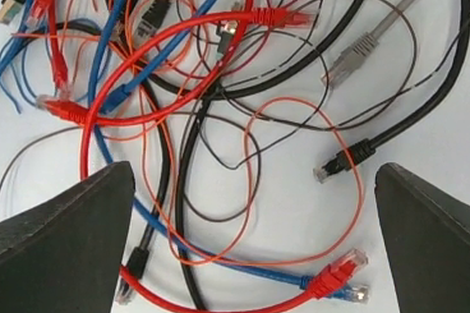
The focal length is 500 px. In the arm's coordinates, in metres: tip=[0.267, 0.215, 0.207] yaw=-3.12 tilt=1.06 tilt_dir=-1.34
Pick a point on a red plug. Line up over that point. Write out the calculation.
Red plug: pixel (341, 271)
Going straight down, the gripper lands at: (359, 176)
Gap right in the image ≈ -0.010 m
Gap up in the image ≈ -0.058 m
Image right, in the arm's axes = (cos(yaw), sin(yaw)) = (cos(-3.12), sin(-3.12)) = (-1.000, -0.022)
Image up, in the arm's axes = (-sin(yaw), cos(yaw)) = (0.022, -1.000)
Move = gap right × image right + gap up × image up = -0.010 × (-1.000, -0.022) + (-0.058) × (0.022, -1.000) = (0.009, 0.058) m
Target = tip + move = (0.267, 0.215) + (0.009, 0.058) = (0.276, 0.273) m
Length of the move = √(0.009² + 0.058²) = 0.059 m
Lined up to begin with (within 0.02 m)? 0.059 ≥ 0.02, so no
